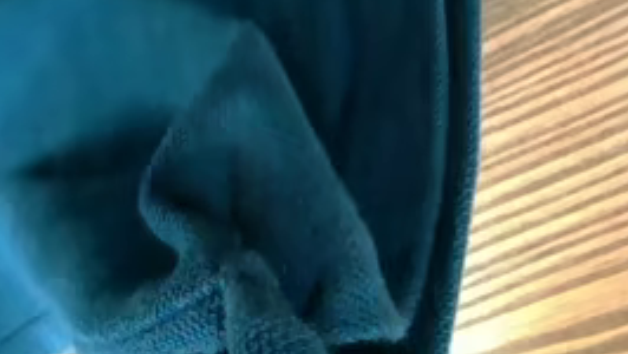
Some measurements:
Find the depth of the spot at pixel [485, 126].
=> 27.2 cm
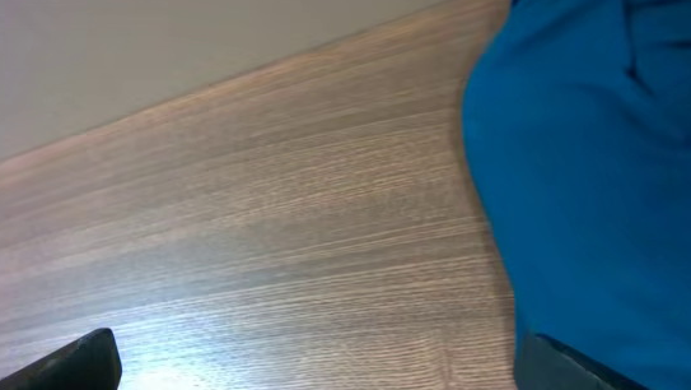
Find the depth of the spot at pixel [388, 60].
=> 37.0 cm
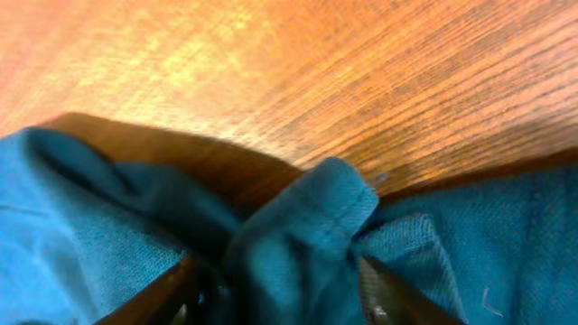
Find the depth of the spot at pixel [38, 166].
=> 15.3 cm
